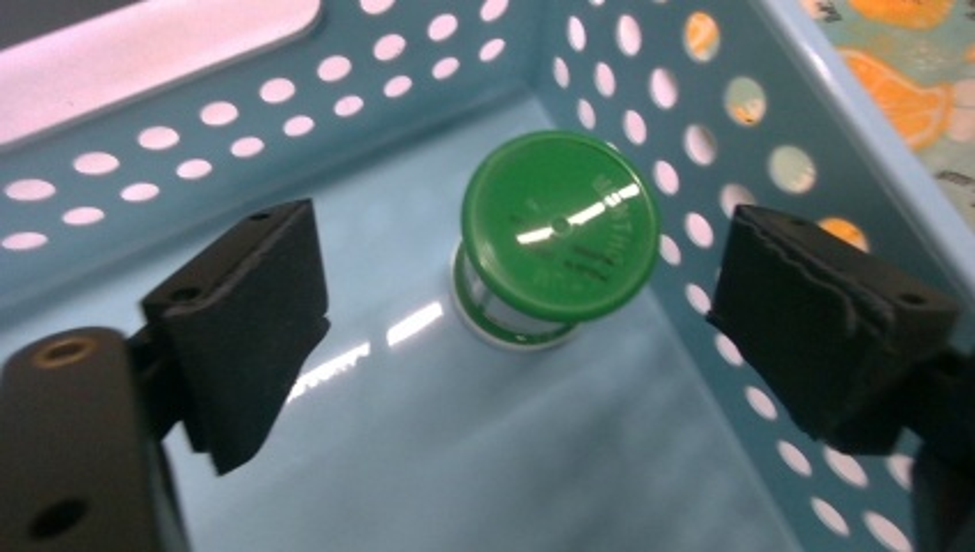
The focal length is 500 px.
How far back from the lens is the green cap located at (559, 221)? Its depth is about 98 mm.
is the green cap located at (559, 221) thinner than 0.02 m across No.
